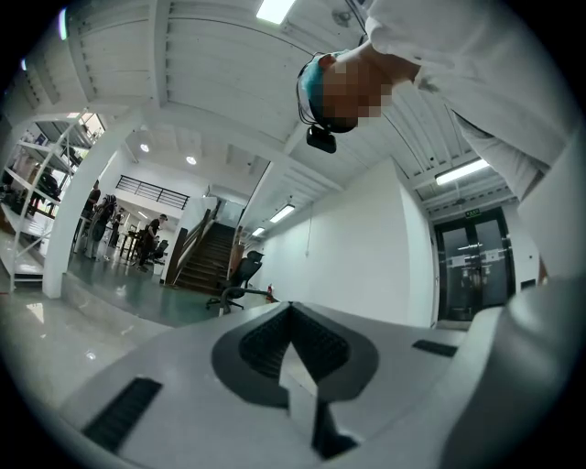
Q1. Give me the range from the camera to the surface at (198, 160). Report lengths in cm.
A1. ~542.6 cm

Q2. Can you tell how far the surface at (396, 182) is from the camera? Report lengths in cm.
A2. ~150.8 cm

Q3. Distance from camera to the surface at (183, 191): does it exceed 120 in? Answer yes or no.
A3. Yes

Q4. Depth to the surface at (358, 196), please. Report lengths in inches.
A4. ~80.7 in

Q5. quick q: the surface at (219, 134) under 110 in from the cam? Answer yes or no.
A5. Yes

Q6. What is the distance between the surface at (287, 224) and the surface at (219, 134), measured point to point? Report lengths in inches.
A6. ~118.3 in

